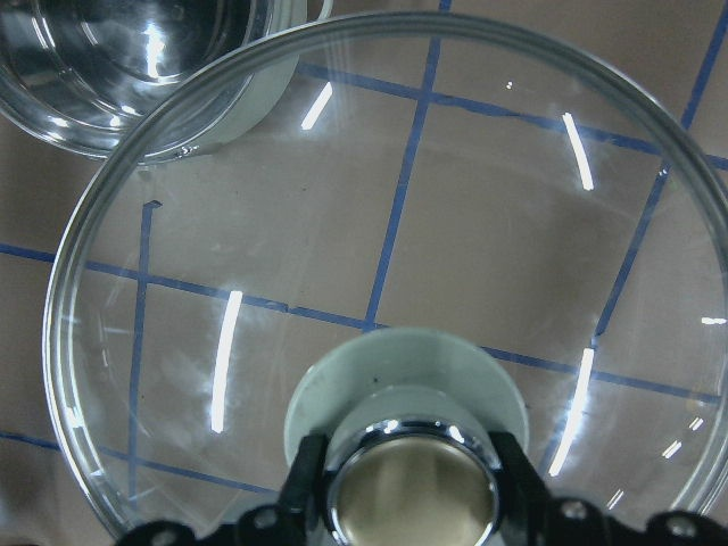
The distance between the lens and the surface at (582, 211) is 0.505m.
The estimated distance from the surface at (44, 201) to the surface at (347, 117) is 0.318m.
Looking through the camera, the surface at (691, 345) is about 0.543m away.
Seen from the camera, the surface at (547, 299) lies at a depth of 0.536m.
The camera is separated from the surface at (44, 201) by 0.529m.
